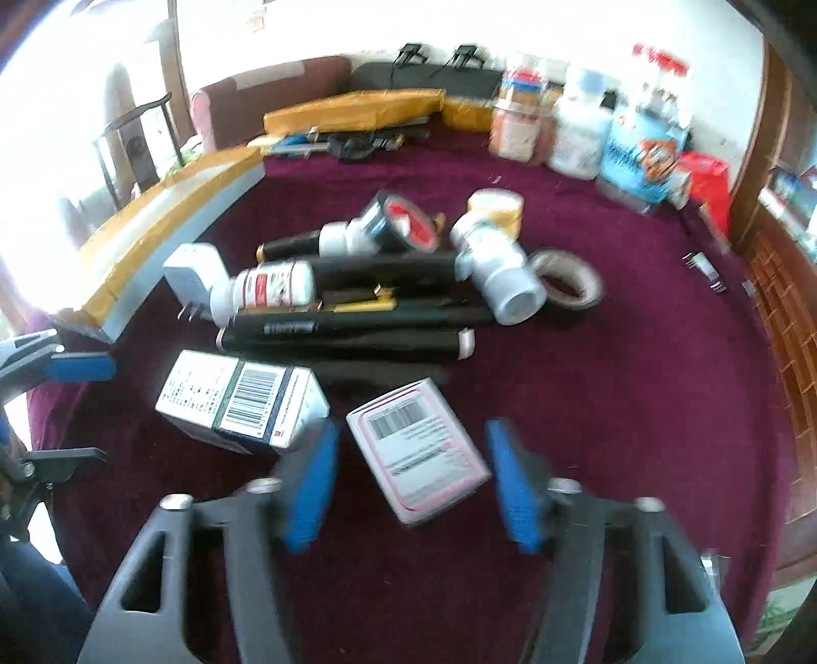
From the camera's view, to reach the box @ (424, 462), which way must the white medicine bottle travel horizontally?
left
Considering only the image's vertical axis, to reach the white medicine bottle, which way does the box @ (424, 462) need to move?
up
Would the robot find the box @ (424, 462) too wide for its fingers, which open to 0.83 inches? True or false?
true
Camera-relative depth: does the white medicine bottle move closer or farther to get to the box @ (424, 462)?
closer
